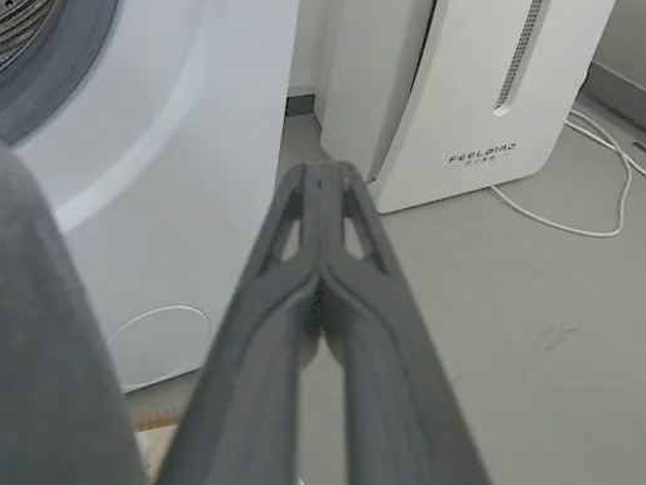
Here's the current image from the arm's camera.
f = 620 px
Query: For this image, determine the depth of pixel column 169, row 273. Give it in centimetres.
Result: 58.7 centimetres.
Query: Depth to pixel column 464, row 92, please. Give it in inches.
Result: 34.2 inches.
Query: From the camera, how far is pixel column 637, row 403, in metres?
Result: 0.798 metres.
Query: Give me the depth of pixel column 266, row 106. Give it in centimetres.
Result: 51.3 centimetres.
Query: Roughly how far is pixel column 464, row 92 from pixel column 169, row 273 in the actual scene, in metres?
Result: 0.508 metres.
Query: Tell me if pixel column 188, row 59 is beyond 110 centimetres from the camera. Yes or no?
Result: No.
